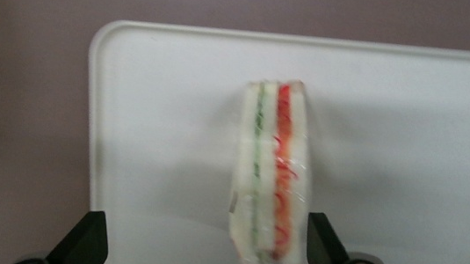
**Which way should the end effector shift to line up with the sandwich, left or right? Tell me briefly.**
The sandwich? right.

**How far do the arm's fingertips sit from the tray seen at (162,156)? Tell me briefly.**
16.9 cm, roughly.

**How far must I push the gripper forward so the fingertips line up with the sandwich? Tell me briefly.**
8.1 cm.

